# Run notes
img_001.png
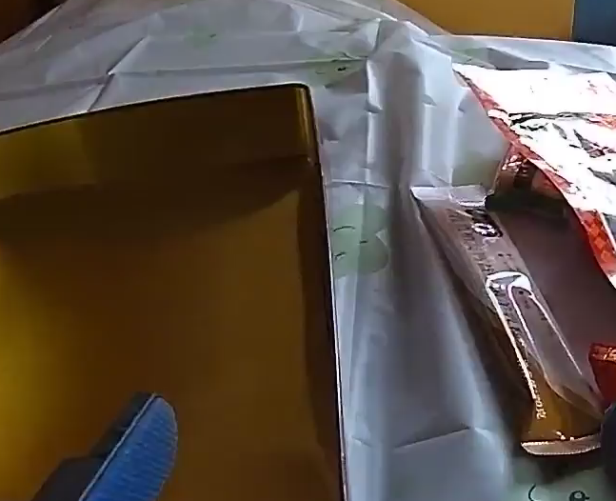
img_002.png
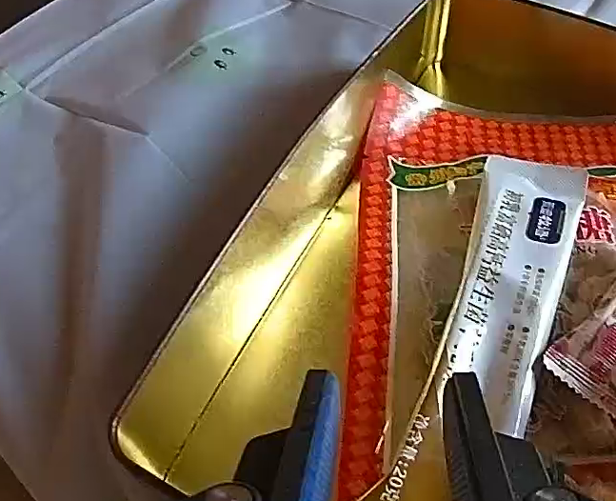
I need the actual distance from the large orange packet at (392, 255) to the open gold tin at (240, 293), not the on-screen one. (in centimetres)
6.3

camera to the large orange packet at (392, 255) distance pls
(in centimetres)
21.8

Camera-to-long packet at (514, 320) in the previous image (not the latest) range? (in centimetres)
24.2

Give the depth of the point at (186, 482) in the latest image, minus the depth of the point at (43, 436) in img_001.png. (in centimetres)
-6.3

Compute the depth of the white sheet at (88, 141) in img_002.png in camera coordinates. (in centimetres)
26.9

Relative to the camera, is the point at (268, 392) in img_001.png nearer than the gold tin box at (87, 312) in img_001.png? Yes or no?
Yes.

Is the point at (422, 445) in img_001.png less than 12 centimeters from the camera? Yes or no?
No.

